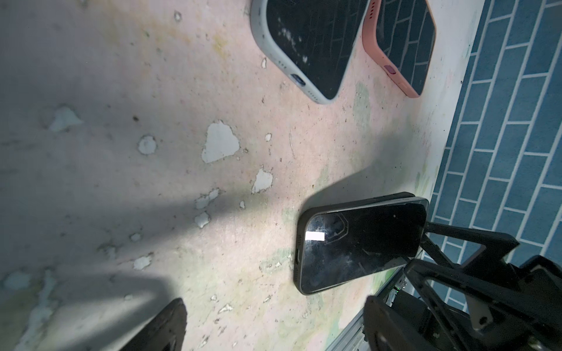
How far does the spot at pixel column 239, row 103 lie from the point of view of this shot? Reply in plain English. It's 10.0 centimetres away.
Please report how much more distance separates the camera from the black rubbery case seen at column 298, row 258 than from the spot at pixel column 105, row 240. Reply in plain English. Looks like 8.2 centimetres.
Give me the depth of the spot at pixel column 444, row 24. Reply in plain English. I'd say 28.0 centimetres.
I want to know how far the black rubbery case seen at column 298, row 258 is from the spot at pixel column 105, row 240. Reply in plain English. Around 12.3 centimetres, point to point.
